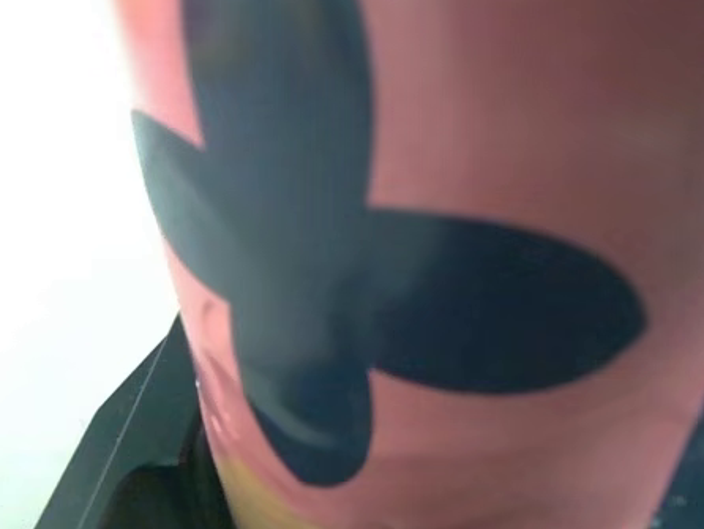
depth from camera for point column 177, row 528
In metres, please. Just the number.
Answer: 0.064
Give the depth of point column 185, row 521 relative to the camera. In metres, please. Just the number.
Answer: 0.064
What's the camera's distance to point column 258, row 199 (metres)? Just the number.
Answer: 0.050
